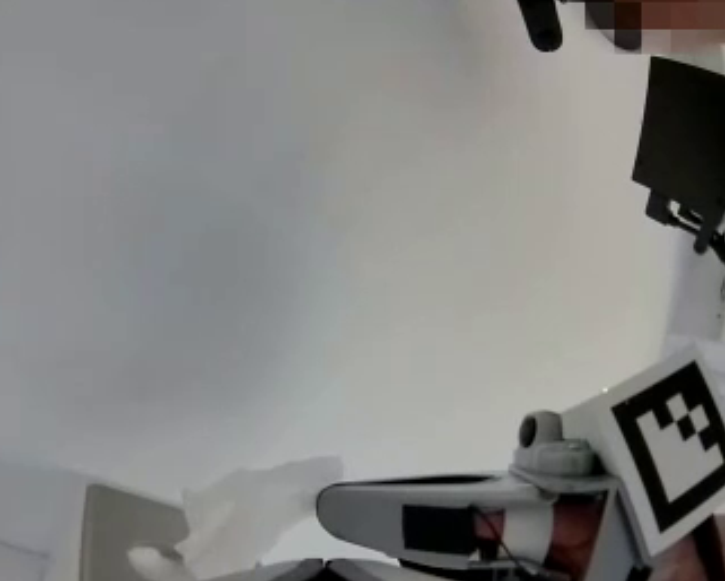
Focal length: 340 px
pixel x=360, y=421 distance from viewpoint	30.1 centimeters
which farther pixel x=303, y=120 or pixel x=37, y=462	Pixel x=303, y=120
camera range gap pixel x=208, y=154 over pixel x=41, y=252	6.0 centimeters
camera-to-pixel x=249, y=105 distance	22.3 centimeters
